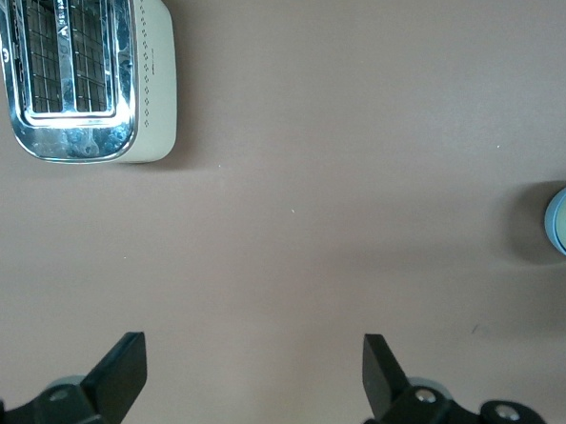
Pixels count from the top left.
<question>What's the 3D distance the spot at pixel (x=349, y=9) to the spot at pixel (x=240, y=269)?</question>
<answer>about 0.445 metres</answer>
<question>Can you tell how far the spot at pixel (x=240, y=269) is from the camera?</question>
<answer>about 0.624 metres</answer>
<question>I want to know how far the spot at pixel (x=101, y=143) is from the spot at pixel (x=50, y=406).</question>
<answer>about 0.379 metres</answer>
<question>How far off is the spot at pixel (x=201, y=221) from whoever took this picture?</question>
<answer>about 0.614 metres</answer>
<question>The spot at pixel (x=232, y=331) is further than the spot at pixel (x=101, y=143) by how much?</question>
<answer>about 0.215 metres</answer>
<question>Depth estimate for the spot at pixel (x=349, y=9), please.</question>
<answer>about 0.565 metres</answer>
